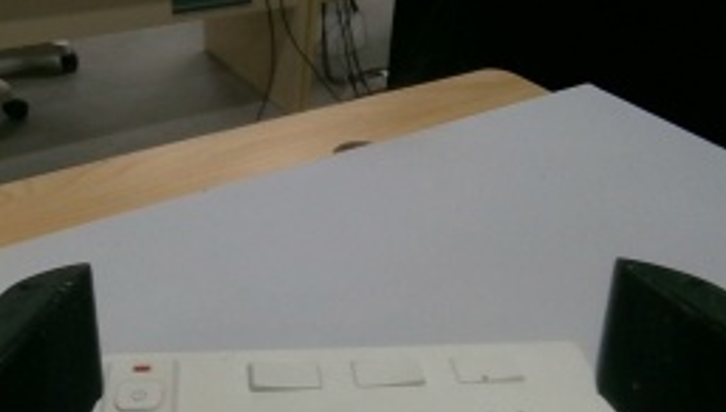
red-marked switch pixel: (139, 393)
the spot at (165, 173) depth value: 43 centimeters
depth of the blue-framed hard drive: no blue-framed hard drive in view
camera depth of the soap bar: not found
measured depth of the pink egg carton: can't see any pink egg carton
